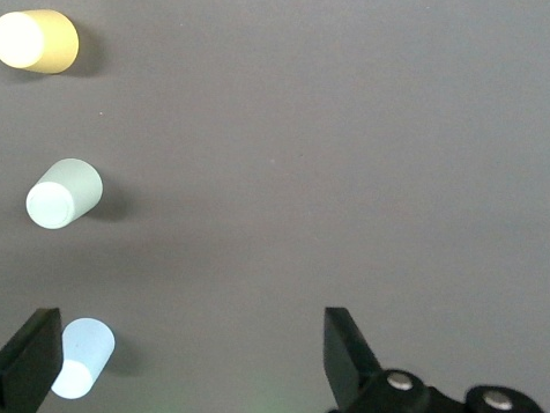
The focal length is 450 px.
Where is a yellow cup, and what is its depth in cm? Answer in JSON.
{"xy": [31, 39], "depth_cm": 46.4}
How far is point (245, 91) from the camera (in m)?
0.556
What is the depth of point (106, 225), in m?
0.600
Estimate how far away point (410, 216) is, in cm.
59.4
